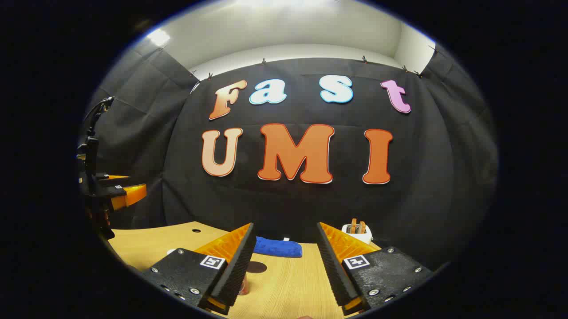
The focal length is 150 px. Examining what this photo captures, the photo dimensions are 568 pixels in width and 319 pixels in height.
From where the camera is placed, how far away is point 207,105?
2.878 feet

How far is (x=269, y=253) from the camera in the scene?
499 millimetres

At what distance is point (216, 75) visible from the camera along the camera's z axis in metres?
0.97

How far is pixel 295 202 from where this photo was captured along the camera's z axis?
638 mm

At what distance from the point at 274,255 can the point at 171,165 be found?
990 millimetres

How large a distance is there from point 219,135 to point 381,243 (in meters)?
1.14

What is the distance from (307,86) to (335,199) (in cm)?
70.9

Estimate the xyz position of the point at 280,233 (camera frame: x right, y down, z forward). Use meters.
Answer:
(-0.024, 0.402, 0.644)

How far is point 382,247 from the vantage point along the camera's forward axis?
19.39 inches

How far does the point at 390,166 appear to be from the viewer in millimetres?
537

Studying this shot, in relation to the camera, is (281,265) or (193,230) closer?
(281,265)

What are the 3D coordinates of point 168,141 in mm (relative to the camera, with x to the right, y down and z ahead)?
(-936, -198, 843)

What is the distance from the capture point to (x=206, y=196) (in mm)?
730

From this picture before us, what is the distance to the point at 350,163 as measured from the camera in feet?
1.94

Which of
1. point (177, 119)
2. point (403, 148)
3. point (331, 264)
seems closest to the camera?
point (331, 264)

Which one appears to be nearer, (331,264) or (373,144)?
(331,264)

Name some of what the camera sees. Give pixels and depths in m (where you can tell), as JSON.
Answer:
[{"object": "dark round coaster", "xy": [256, 267], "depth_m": 0.386}, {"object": "table", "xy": [288, 284]}, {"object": "blue cloth", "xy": [277, 247], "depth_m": 0.531}, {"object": "white toaster", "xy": [357, 231], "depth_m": 0.440}]

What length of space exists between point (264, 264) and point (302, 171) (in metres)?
0.49
